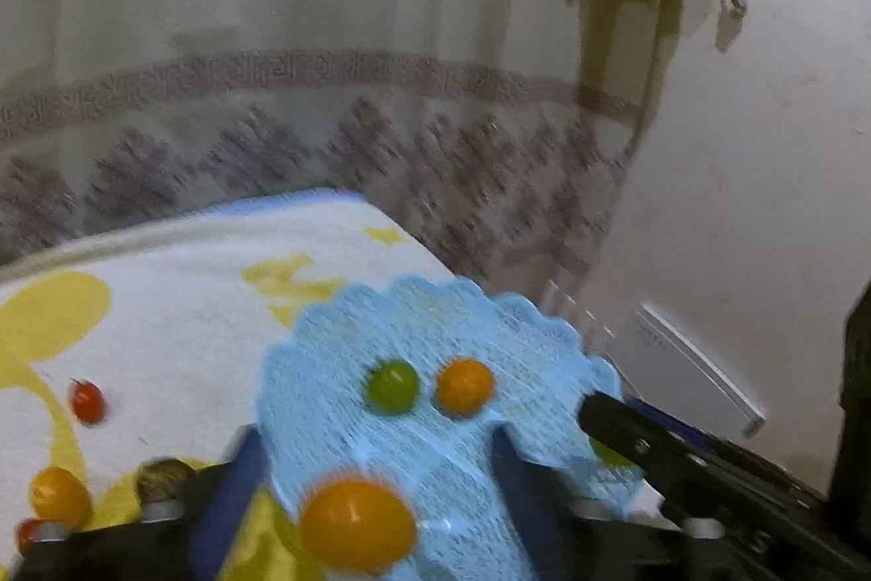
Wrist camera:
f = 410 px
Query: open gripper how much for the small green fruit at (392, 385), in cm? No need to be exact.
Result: It's about 3 cm across.
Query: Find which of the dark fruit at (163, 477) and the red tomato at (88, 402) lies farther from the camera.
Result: It would be the red tomato.
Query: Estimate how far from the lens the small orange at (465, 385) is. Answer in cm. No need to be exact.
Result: Roughly 24 cm.
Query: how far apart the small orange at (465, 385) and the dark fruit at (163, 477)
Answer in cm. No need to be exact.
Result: Around 18 cm, point to point.
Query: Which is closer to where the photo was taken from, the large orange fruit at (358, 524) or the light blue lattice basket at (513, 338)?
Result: The large orange fruit is closest.
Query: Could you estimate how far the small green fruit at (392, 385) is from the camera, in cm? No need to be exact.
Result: Looks like 24 cm.
